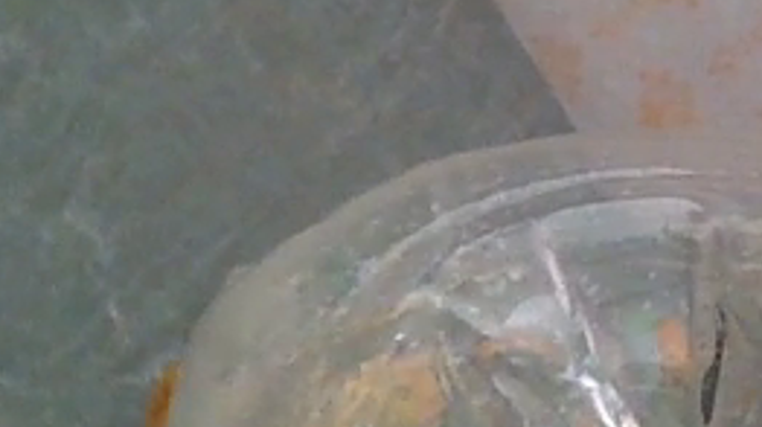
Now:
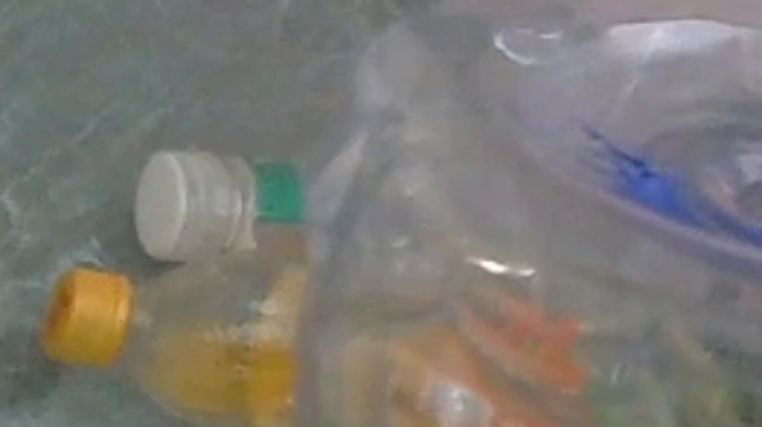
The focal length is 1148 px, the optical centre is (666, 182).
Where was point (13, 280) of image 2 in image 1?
[117, 376]
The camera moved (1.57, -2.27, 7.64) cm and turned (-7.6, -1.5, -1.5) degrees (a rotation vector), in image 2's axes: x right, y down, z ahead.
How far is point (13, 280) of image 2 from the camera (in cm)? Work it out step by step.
In image 1: (117, 376)
Lens distortion: small
Corrected for the turn = (117, 376) rotated by (7.6, 1.5, 1.5) degrees = (157, 207)
Disparity in x = 157 - 13 = 144 px
Pixels from centre = 157 - 666 = -509 px
Depth = (focal length * move right - pixels from centre * move ahead) / disparity = (1148 * 1.57 - (-509) * 7.64) / 144 = (1802.36 - (-3888.76)) / 144 = 5691.12 / 144 = 39.5 cm
